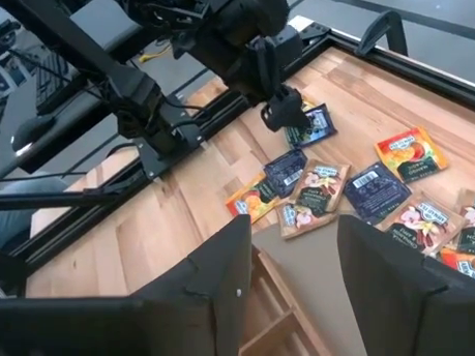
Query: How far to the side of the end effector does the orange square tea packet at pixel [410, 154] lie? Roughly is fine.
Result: Roughly 17cm right.
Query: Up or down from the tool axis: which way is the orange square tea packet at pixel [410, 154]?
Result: It's down.
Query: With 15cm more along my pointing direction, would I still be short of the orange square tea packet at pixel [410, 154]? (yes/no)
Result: Yes.
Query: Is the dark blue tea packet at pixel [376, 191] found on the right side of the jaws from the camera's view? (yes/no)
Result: Yes.
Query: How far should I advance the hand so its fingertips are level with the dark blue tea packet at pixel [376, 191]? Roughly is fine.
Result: 28cm.
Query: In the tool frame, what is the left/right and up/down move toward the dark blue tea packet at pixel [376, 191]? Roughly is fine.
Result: Go 12cm right and 11cm down.
